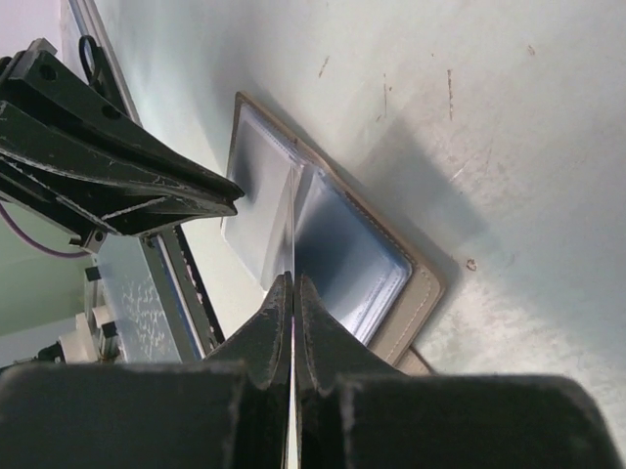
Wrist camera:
Q: Which object has the greater depth, the surface at 204,111 or the surface at 215,185?
A: The surface at 204,111 is deeper.
Q: Which object has the greater depth, the surface at 432,191 or the card at 293,225?
A: The card at 293,225 is deeper.
Q: Which object has the greater depth, the surface at 588,219 or the surface at 99,384?
A: The surface at 588,219 is deeper.
Q: Judge whether the surface at 566,201 lies more than 0.067 m away from the camera. Yes or no?
A: yes
Q: How far is the surface at 561,210 from me, looking through this camera?
A: That's 0.119 m.
Q: How far apart are the card at 293,225 and the surface at 204,111 in real space, point to point?
A: My estimate is 0.133 m.
Q: The surface at 588,219 is how far from the surface at 215,185?
A: Around 0.176 m, point to point.
Q: Tell me how far it is between the surface at 566,201 and the surface at 561,210.
A: My estimate is 0.003 m.
